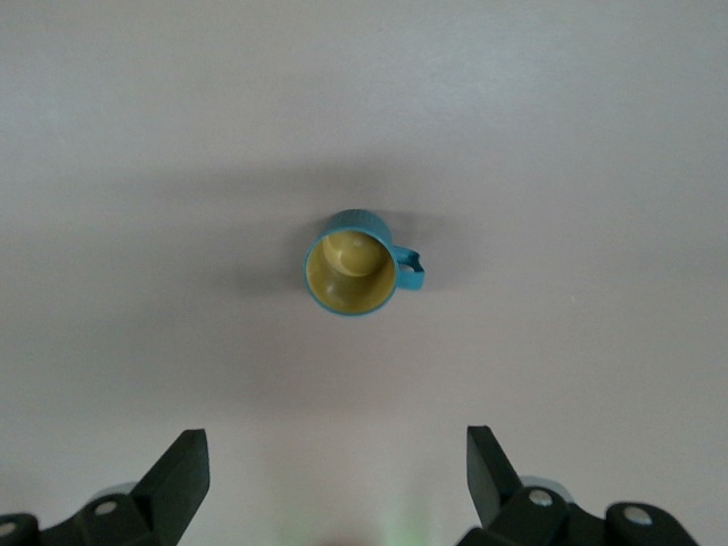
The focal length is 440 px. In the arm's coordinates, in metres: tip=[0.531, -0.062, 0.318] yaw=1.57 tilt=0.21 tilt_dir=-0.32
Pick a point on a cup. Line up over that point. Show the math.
Cup: pixel (353, 262)
Where the gripper would land: (373, 236)
Error right in the picture ≈ -0.022 m
Error up in the picture ≈ -0.029 m
Picture right, in the arm's axes = (cos(yaw), sin(yaw)) = (cos(1.57), sin(1.57)) = (0.001, 1.000)
Picture up, in the arm's axes = (-sin(yaw), cos(yaw)) = (-1.000, 0.001)
Move = error right * picture right + error up * picture up = -0.022 * (0.001, 1.000) + (-0.029) * (-1.000, 0.001) = (0.029, -0.022) m
New position = tip + move = (0.531, -0.062) + (0.029, -0.022) = (0.560, -0.084) m
Distance to move = sqrt(0.029^2 + (-0.022)^2) = 0.036 m
Lined up before the move (within 0.02 m)? 0.036 >= 0.02, so no
